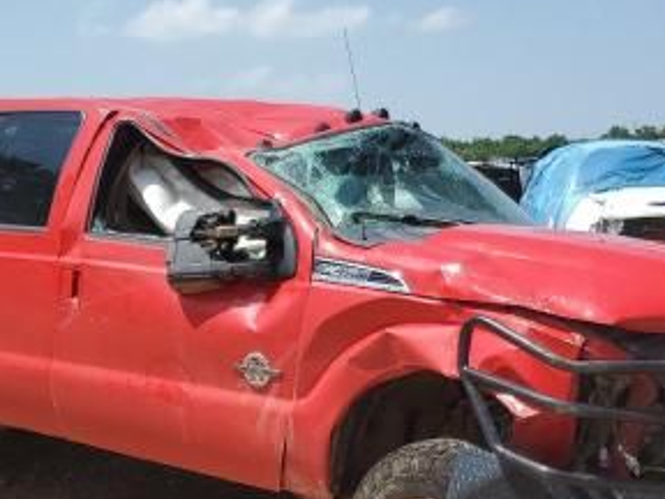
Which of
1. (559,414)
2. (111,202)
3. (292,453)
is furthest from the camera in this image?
(111,202)

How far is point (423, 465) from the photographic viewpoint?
13.9 ft

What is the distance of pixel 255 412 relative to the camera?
4803 mm

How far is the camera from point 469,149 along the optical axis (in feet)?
185

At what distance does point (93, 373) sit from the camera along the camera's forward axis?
5.39 metres

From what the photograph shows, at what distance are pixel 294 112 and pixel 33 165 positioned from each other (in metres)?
1.15

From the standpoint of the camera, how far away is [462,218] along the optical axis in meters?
5.33

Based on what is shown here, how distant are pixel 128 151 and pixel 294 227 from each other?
1.16 m

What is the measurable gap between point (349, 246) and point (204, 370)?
767 mm

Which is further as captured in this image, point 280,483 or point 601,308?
point 280,483

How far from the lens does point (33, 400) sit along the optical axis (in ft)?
18.6

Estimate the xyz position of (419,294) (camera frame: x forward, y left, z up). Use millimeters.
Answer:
(4388, -279, -146)

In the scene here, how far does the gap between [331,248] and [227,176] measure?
843mm

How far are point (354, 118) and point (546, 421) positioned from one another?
7.20 ft

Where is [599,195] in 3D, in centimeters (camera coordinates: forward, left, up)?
(1417, -275, 55)

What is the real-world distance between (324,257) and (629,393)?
3.88 feet

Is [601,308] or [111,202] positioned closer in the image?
[601,308]

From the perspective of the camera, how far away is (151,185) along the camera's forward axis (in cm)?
556

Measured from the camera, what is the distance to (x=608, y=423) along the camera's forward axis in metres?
3.94

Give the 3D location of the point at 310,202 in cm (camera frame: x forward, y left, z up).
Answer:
(495, 8, 17)

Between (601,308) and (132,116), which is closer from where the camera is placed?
(601,308)

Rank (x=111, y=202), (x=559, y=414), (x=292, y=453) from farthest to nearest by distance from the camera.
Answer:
1. (x=111, y=202)
2. (x=292, y=453)
3. (x=559, y=414)

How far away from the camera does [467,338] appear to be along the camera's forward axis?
4.03 metres
